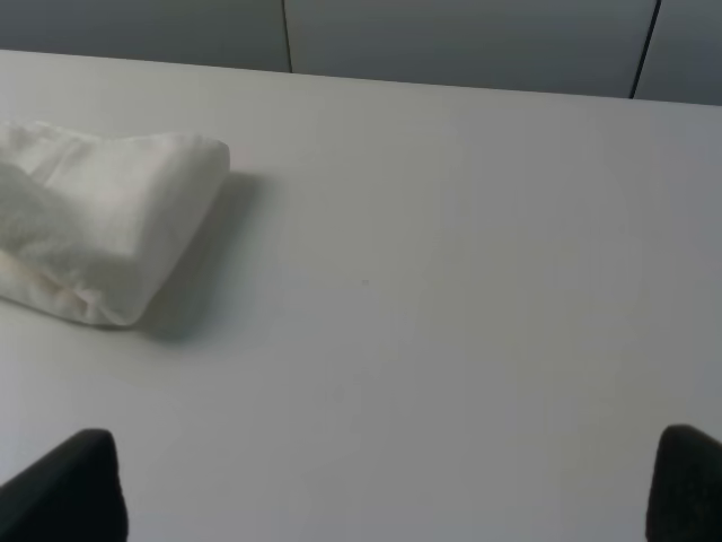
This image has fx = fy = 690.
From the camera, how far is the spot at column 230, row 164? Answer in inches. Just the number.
22.4
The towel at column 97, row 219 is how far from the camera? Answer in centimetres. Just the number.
46.6
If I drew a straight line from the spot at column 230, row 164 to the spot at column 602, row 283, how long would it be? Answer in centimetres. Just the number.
30.6
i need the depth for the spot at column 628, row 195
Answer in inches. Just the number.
21.3
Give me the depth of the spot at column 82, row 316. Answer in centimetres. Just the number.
45.7
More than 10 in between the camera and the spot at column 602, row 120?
Yes
